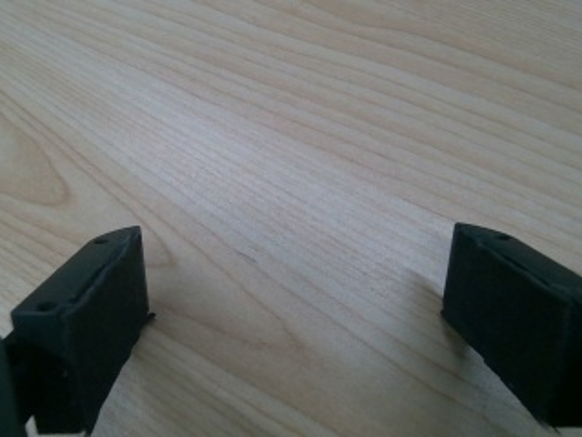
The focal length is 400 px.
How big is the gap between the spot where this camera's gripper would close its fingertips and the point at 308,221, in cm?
0.9

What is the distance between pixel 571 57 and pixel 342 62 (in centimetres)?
8.9

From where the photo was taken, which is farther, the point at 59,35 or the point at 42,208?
the point at 59,35

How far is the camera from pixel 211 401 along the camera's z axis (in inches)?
3.51

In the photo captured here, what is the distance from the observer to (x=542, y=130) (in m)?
0.14

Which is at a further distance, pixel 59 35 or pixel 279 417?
pixel 59 35

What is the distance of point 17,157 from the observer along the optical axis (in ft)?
0.39

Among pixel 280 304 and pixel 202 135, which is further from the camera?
pixel 202 135

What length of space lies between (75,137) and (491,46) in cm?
15.8

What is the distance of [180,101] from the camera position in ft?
0.44

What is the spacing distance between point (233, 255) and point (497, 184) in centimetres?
8.4

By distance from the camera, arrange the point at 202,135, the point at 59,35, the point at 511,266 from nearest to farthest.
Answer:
the point at 511,266, the point at 202,135, the point at 59,35

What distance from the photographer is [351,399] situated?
0.09 metres

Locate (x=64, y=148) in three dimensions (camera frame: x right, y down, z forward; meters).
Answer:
(-0.073, -0.022, 0.121)

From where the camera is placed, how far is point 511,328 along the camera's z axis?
73mm

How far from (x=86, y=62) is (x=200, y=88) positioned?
4.6 centimetres

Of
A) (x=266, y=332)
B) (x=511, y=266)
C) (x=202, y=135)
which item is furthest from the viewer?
(x=202, y=135)

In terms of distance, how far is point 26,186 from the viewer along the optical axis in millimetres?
113

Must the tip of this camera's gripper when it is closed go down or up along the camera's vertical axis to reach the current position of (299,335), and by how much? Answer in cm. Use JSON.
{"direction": "down", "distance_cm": 2.1}

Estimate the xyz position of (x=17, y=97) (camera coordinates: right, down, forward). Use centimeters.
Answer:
(-9.6, -4.2, 13.1)

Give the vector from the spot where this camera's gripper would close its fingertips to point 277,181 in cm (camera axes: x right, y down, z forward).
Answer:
(-0.5, -2.0, 0.8)

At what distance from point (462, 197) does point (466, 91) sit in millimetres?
46

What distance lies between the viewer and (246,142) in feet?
0.42

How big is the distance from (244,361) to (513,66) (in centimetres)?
14.5

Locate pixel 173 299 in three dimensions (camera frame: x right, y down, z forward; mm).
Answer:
(-30, 21, 100)

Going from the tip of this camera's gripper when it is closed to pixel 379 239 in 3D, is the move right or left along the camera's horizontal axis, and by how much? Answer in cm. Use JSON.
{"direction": "right", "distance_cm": 2.4}

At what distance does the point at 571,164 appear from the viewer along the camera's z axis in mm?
132
